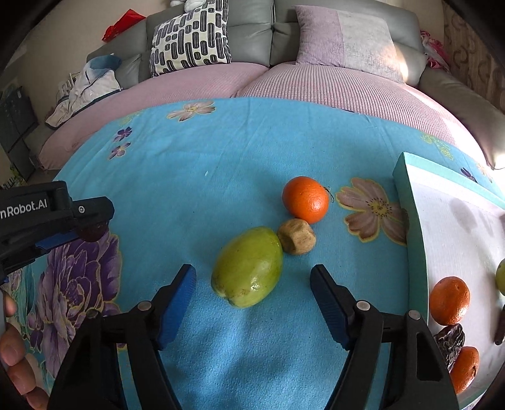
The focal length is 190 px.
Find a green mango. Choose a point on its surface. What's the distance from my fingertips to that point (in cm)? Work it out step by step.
Where the fingertips would meet: at (253, 270), depth: about 12.9 cm
Green mango: at (248, 268), depth: about 9.6 cm
Ahead = object depth - fingertip depth = 9.6 - 12.9 = -3.3 cm
Right of the fingertips: about -0.3 cm
Down from the fingertips: about -1.0 cm
Straight-line distance = sqrt(ahead^2 + right^2 + down^2) = sqrt((-3.3)^2 + (-0.3)^2 + (-1.0)^2) = 3.5 cm
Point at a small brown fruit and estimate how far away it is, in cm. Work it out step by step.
Pixel: (297, 237)
Edge pixels: (289, 219), (304, 253)
Apparent size = sqrt((304 - 289)^2 + (253 - 219)^2) = 37 px
Real size: about 2.4 cm
Depth = focal length * real size / apparent size = 190 * 2.4 / 37 = 12.3 cm
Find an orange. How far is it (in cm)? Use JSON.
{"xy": [305, 199], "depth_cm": 12.5}
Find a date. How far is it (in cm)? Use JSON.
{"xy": [92, 232], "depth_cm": 11.0}
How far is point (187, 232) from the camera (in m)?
0.146
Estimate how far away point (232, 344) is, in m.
0.097
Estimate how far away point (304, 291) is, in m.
0.113
